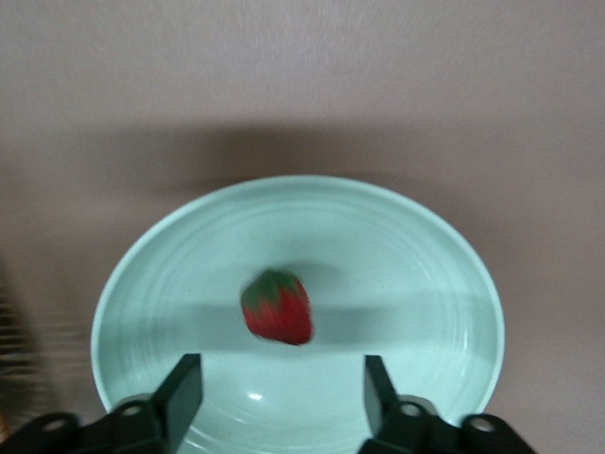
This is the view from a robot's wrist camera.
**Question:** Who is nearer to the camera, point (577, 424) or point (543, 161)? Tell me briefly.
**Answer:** Closer: point (543, 161)

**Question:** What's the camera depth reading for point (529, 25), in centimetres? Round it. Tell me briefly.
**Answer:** 15 centimeters or so.

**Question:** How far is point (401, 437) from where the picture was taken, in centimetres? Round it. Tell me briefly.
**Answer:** Depth: 9 centimeters.

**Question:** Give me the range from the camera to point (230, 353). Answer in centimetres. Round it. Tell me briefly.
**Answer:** About 20 centimeters.

